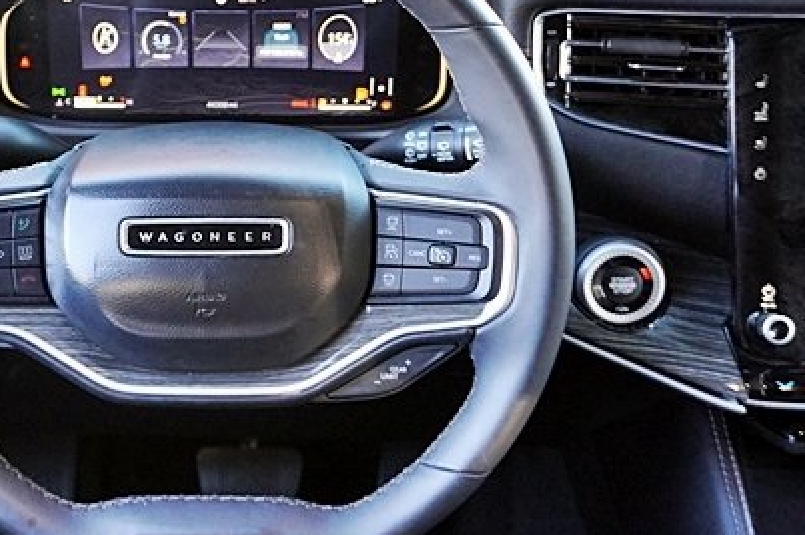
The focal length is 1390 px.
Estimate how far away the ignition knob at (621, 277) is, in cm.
90.5
